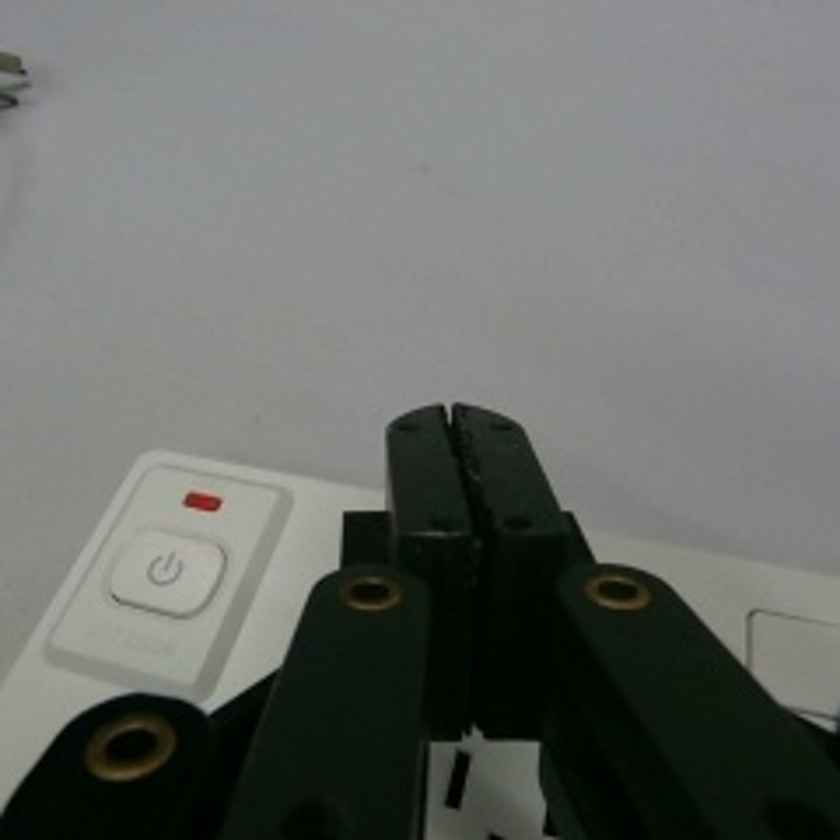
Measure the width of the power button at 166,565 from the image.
1.2 centimetres
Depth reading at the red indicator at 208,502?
12.8 centimetres
